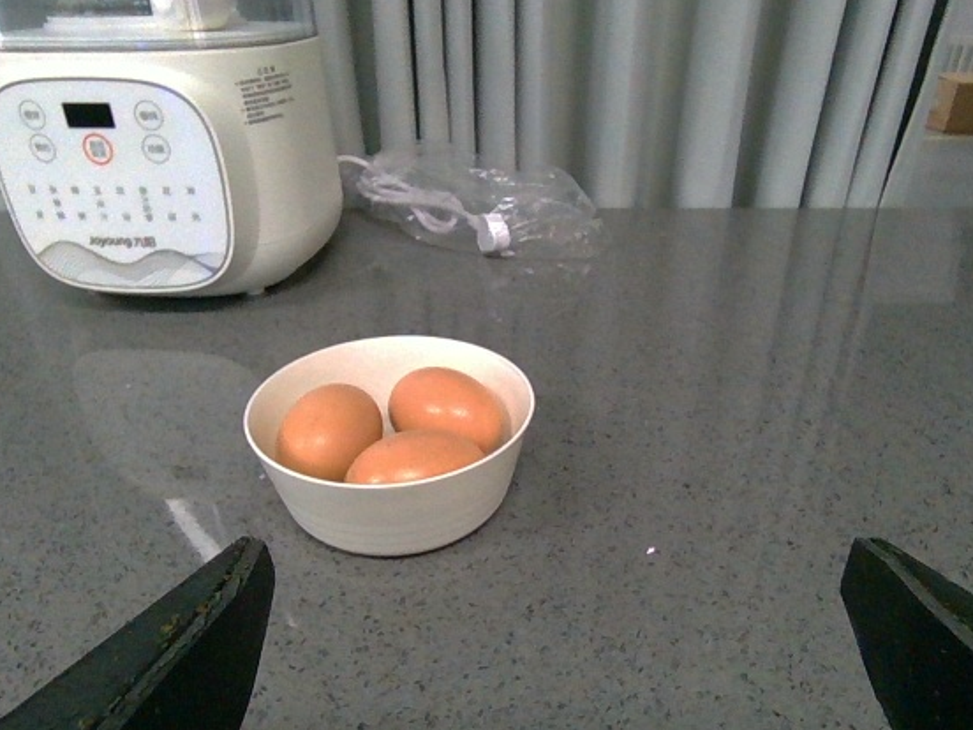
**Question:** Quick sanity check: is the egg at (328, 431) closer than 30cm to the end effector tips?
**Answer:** Yes

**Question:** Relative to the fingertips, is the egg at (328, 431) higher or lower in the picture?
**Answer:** Higher

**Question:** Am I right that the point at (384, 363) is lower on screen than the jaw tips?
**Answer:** No

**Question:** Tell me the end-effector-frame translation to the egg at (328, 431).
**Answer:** Left 7.3cm / down 8.3cm / forward 16.3cm

